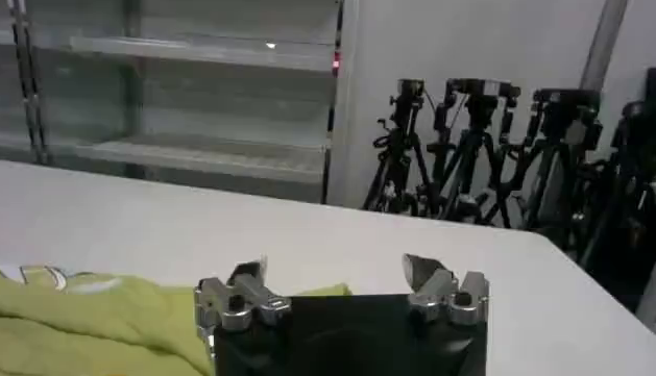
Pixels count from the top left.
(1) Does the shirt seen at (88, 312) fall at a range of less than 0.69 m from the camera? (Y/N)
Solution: Y
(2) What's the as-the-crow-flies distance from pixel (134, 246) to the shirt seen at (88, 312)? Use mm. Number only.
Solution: 151
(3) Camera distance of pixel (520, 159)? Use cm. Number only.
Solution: 133.9
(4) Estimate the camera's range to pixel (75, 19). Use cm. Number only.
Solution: 121.4
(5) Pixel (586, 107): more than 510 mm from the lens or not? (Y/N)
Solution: Y
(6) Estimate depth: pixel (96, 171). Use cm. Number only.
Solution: 140.2
